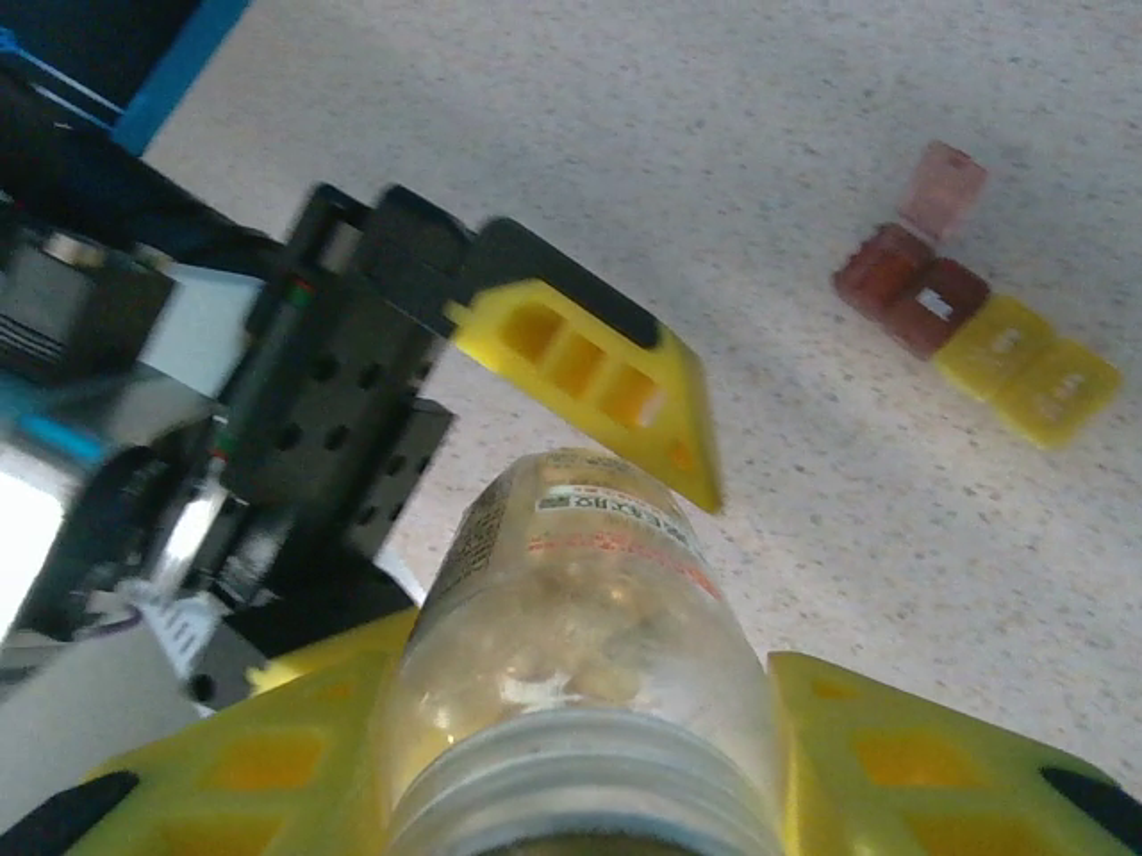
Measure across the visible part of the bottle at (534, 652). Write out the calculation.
Real size: about 4.2 cm
Edges: (405, 652), (753, 652)
Size in pixels = 753 - 405 = 348 px
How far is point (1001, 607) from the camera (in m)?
0.29
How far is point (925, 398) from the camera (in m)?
0.31
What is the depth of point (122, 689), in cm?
47.8
